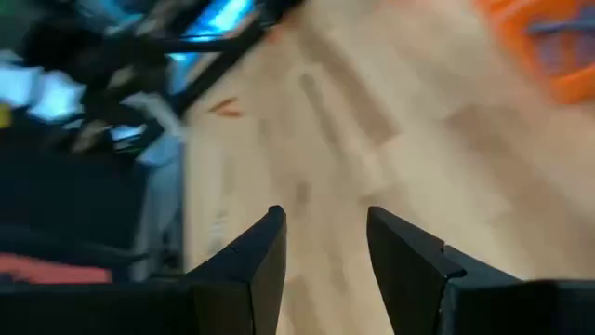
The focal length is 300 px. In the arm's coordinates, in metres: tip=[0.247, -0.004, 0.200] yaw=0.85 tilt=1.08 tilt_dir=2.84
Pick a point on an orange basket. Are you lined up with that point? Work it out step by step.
Orange basket: pixel (552, 56)
Going straight down, the gripper lands at: (469, 300)
Error right in the picture ~ 0.131 m
Error up in the picture ~ 0.198 m
Picture right, in the arm's axes = (cos(yaw), sin(yaw)) = (cos(0.85), sin(0.85)) = (0.660, 0.751)
Picture up, in the arm's axes = (-sin(yaw), cos(yaw)) = (-0.751, 0.660)
Move = error right * picture right + error up * picture up = 0.131 * (0.660, 0.751) + 0.198 * (-0.751, 0.660) = (-0.062, 0.229) m
Target = tip + move = (0.247, -0.004) + (-0.062, 0.229) = (0.185, 0.225) m
Distance to move = sqrt((-0.062)**2 + 0.229**2) = 0.237 m
Lined up (within 0.02 m)? 0.237 >= 0.02, so no
